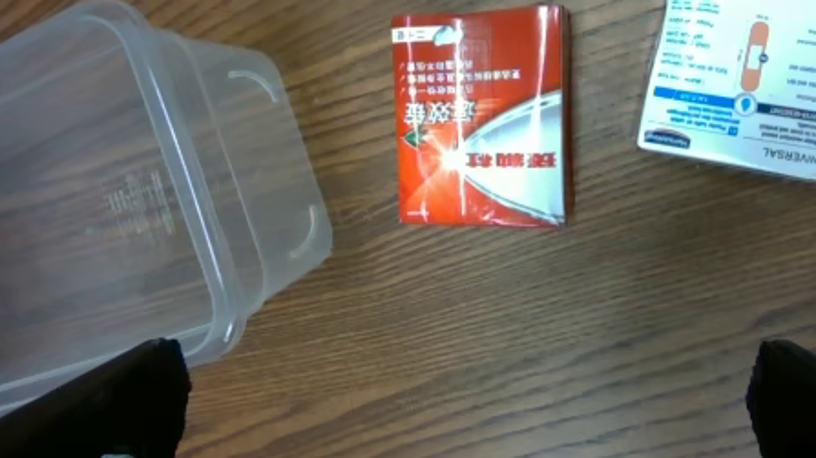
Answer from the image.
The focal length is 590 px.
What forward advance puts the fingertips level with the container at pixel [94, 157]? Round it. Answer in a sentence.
Projected onto the approach axis, the distance from the fingertips to the container at pixel [94, 157] comes to 0.23 meters.
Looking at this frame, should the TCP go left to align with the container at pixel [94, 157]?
Yes
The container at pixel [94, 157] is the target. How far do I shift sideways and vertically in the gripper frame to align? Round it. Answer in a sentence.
In the end effector's frame, pointing the fingers straight at the container at pixel [94, 157] calls for a shift of 0.21 meters to the left and 0.07 meters down.
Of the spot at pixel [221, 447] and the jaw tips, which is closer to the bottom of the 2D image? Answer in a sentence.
The spot at pixel [221, 447] is closer to the bottom edge than the jaw tips.
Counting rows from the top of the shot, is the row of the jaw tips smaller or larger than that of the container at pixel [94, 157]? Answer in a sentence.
The row number is larger for the jaw tips.
